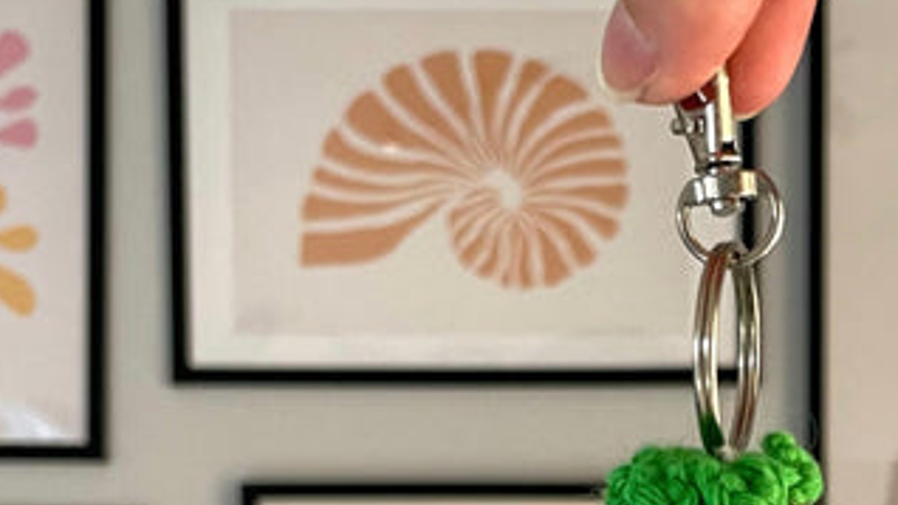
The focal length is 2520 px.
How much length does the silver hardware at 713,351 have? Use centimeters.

3.0

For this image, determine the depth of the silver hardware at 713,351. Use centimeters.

35.4

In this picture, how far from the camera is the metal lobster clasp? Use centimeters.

33.3

